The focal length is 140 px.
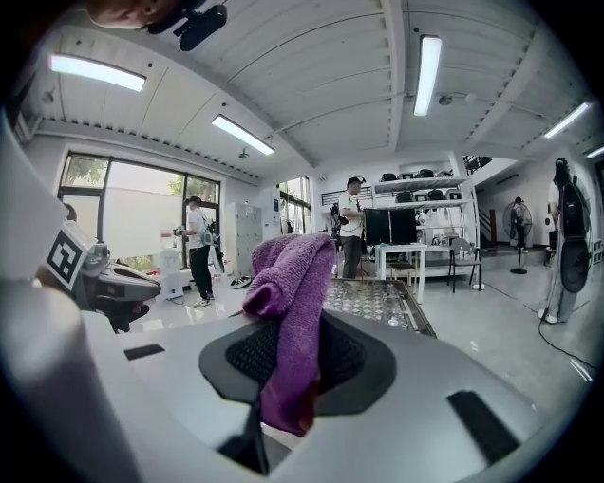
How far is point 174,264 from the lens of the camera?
2039 millimetres

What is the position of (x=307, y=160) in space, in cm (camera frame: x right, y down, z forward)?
(12.0, -186.4, 305.0)

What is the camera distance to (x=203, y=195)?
3.146m

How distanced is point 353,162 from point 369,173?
4070 mm

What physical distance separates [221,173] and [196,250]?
7.758 ft

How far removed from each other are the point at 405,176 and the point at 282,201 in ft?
13.948

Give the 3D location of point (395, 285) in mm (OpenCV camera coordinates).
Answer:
(499, 235, 673)

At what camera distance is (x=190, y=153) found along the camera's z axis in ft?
7.739

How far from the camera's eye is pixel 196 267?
1927 millimetres

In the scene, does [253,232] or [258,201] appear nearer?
[253,232]

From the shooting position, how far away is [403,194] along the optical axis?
7.589ft

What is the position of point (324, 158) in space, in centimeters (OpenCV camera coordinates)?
(57.0, -210.8, 333.8)

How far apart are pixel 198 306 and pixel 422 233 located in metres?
7.276

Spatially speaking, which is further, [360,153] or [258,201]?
[258,201]

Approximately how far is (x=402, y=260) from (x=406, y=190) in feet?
5.117

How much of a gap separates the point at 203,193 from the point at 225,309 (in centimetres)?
293.2

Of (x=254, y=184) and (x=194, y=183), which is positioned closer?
(x=194, y=183)

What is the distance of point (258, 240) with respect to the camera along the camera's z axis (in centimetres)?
382.8

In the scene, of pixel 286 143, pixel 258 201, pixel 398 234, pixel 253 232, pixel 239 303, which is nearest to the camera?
pixel 398 234

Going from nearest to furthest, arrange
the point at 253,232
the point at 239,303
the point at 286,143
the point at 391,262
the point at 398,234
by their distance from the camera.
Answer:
the point at 398,234, the point at 239,303, the point at 286,143, the point at 391,262, the point at 253,232

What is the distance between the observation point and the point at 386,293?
1.969 feet

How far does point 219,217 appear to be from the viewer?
3477 millimetres

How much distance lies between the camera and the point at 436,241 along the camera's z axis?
407.0 cm
